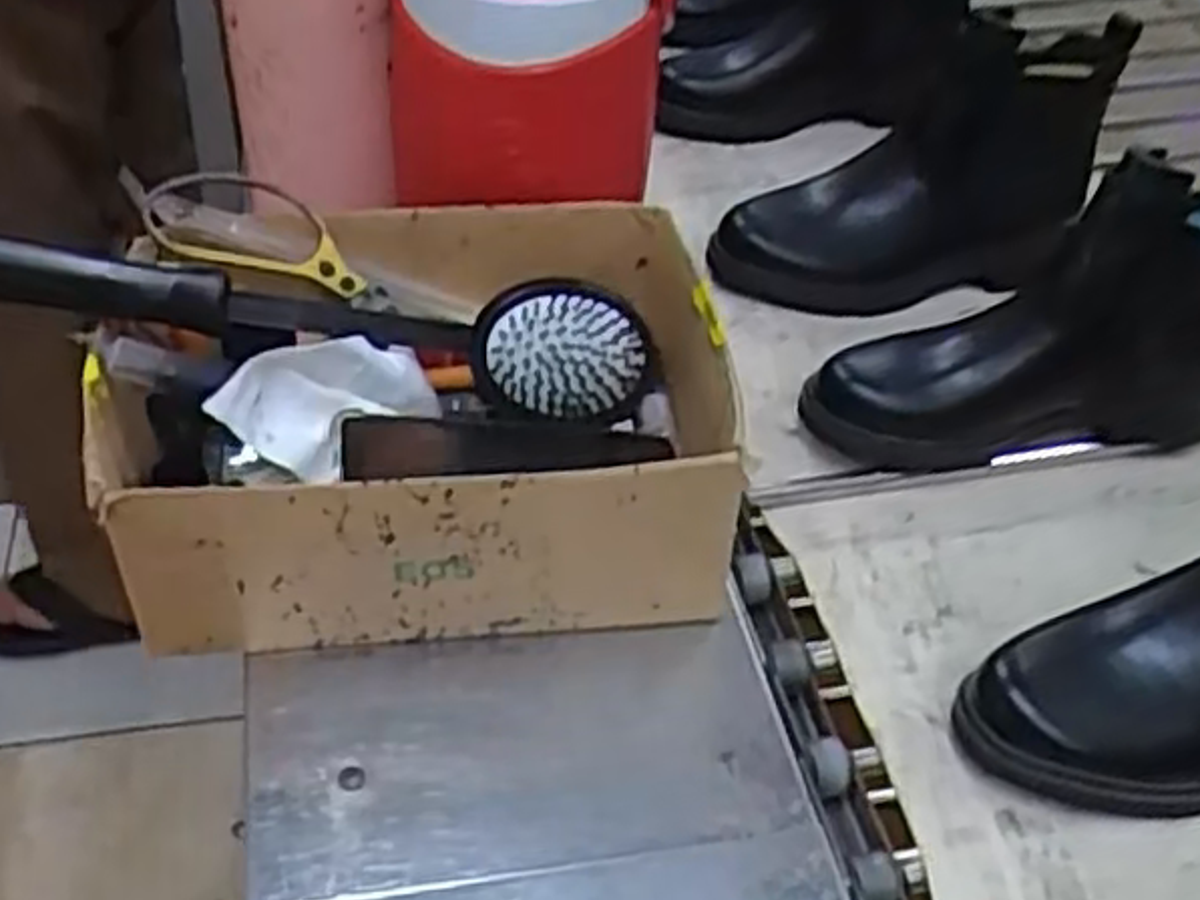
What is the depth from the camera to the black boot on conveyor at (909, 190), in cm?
79.7
